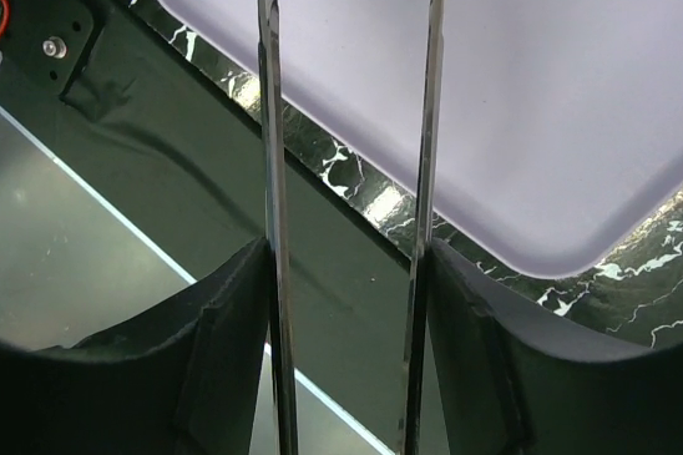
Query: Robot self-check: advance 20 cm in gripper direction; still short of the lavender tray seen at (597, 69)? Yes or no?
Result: No.
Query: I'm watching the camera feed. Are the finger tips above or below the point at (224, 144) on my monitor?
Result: Below.
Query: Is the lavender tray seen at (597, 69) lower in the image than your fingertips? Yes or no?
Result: No.
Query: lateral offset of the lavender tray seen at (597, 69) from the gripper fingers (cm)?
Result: Right: 12.4 cm.
